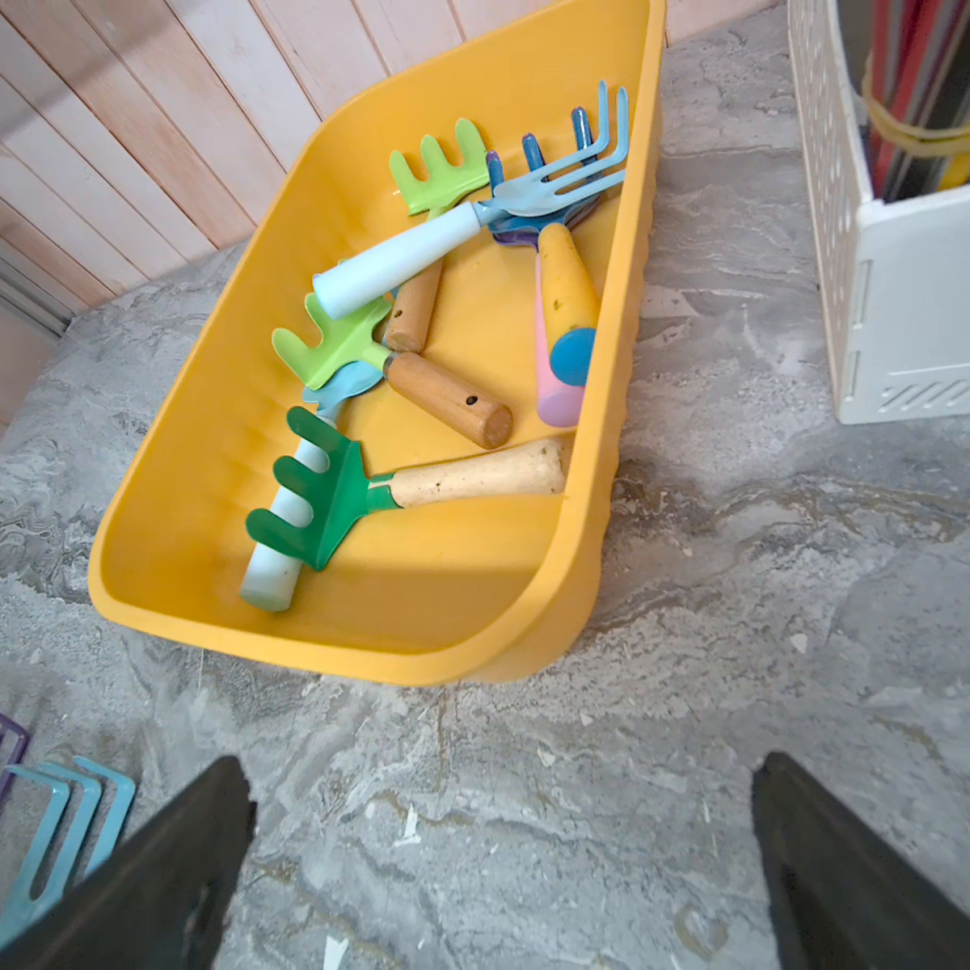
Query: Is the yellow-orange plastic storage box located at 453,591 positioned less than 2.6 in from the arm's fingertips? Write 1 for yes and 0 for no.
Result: 0
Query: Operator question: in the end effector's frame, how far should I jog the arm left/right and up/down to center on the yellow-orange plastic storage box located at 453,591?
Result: 1.0 in to the left, 2.5 in down
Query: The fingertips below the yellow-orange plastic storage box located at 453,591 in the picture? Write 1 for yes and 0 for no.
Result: 1
